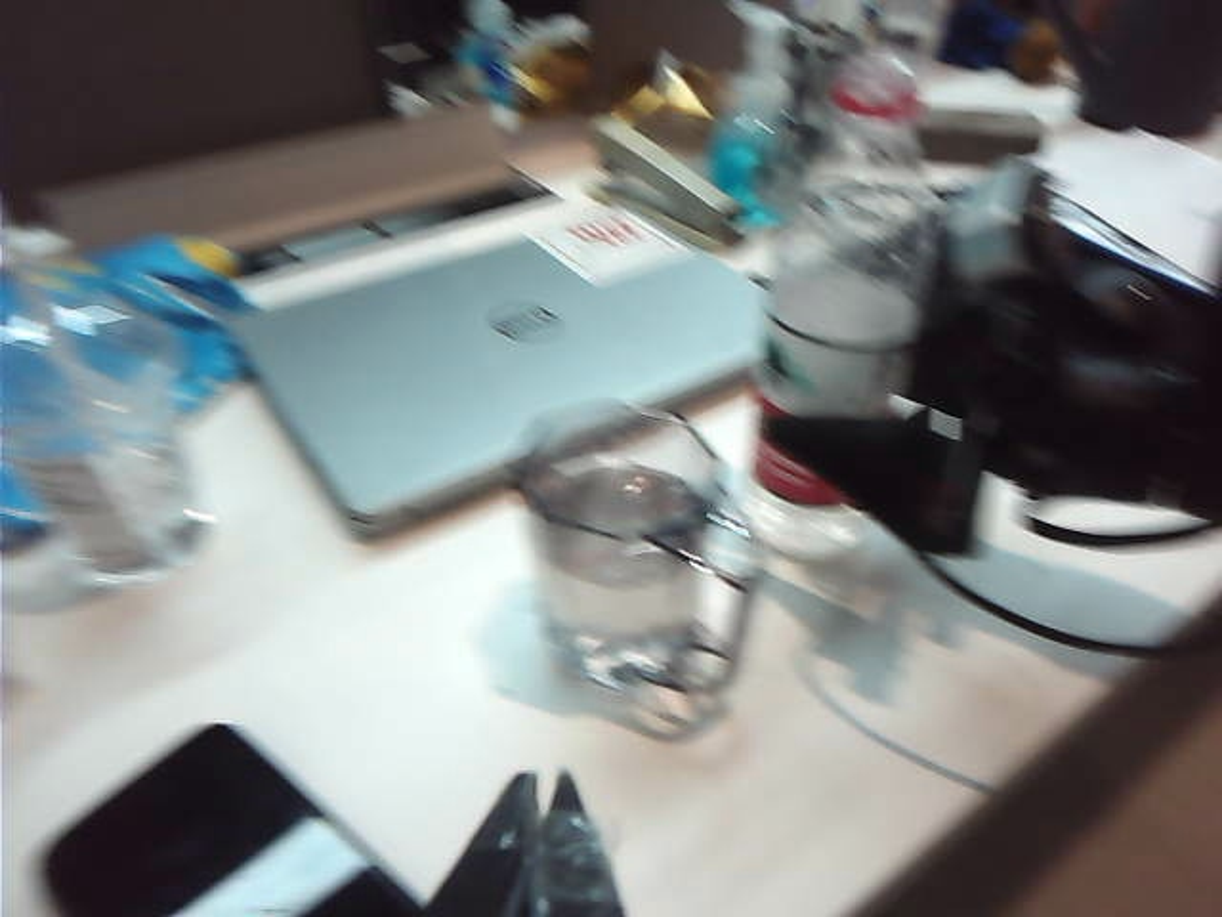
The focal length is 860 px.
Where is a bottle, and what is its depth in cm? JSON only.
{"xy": [854, 253], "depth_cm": 33.6}
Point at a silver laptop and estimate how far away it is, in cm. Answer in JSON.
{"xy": [409, 383], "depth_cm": 51.2}
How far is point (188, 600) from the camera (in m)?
0.413
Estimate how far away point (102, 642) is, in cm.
39.3
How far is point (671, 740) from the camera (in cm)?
35.9
